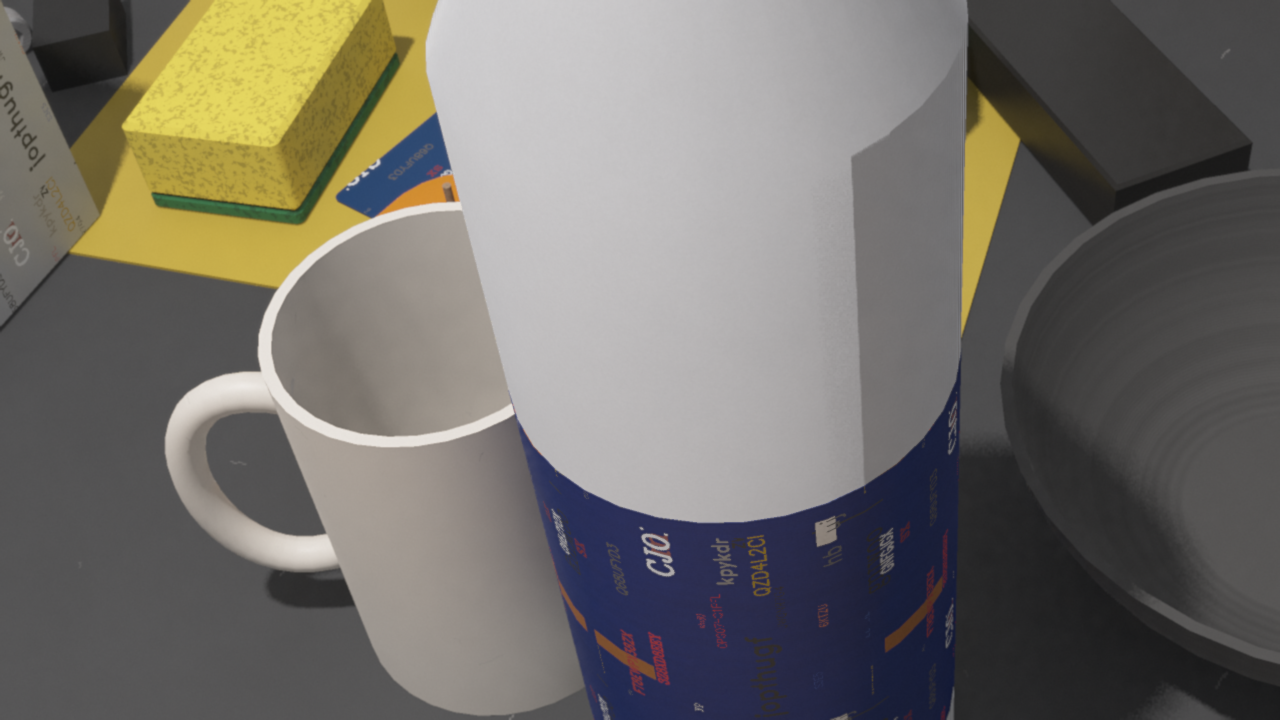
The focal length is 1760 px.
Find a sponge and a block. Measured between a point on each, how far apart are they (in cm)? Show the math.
Sponge: pixel (262, 105), depth ≈ 60.4 cm
Block: pixel (1097, 101), depth ≈ 57.3 cm
Gap across the image ≈ 27.8 cm
Depth gap = 60.4 - 57.3 = 3.1 cm
Distance = √(gap across the image² + depth gap²) = √(27.8² + 3.1²) = 28.0 cm
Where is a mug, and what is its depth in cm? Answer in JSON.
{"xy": [403, 501], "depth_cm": 40.6}
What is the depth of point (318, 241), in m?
0.61
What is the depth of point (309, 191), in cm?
62.0
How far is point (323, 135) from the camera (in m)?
0.62
